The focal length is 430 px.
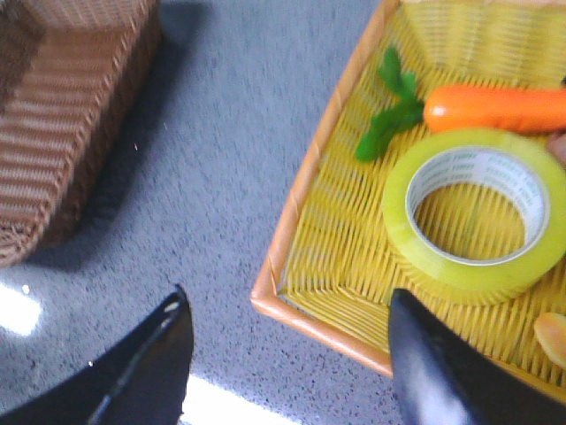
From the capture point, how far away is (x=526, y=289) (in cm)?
26.8

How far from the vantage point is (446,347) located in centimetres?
8.4

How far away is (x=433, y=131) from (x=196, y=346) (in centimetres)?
25.3

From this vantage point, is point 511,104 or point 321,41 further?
point 321,41

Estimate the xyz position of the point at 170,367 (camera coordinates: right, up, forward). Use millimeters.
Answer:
(-25, -35, 94)

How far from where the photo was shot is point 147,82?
495mm

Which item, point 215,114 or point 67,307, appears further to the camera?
point 215,114

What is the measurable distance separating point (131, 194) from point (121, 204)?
0.53 inches

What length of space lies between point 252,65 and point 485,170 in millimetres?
269

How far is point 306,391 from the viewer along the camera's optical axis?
1.020 feet

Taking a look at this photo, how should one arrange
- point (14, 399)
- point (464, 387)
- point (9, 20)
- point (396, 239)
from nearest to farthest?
point (464, 387) → point (396, 239) → point (14, 399) → point (9, 20)

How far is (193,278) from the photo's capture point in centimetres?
37.5

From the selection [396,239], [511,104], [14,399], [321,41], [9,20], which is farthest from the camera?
[9,20]

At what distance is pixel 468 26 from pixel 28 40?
515 millimetres

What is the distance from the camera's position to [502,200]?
0.32 m

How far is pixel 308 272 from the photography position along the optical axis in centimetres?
30.5

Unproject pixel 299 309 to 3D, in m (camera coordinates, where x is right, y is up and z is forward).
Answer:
(0.008, -0.069, 0.281)

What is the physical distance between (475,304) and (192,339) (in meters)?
0.23

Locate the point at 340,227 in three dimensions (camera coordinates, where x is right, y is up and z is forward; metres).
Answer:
(0.041, -0.018, 0.328)

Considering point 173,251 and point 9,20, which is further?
point 9,20

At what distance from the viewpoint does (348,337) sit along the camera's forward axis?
0.25 m

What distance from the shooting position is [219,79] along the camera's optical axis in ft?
1.53

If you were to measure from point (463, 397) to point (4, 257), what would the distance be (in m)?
0.40
